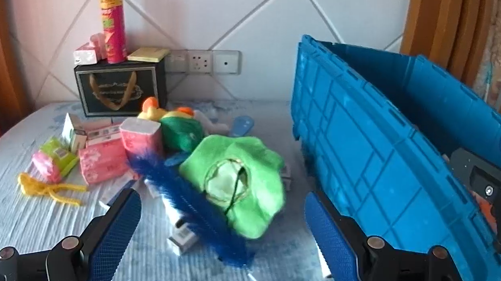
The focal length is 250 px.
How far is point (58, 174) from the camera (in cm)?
49.6
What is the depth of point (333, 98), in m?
0.366
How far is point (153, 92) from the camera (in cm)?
72.3
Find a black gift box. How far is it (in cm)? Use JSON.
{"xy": [111, 90], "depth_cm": 69.9}
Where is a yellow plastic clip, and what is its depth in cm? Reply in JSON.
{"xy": [30, 186], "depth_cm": 45.3}
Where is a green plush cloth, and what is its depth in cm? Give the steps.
Position in the image: (213, 165)
Endpoints: (215, 204), (270, 149)
Apparent size = sqrt((270 - 215)^2 + (204 - 149)^2) = 78 px
Actual size: about 14.0 cm
Distance from the camera = focal length * actual size / apparent size = 250 * 14.0 / 78 = 44.9 cm
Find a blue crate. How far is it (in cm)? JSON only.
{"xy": [356, 102], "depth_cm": 30.2}
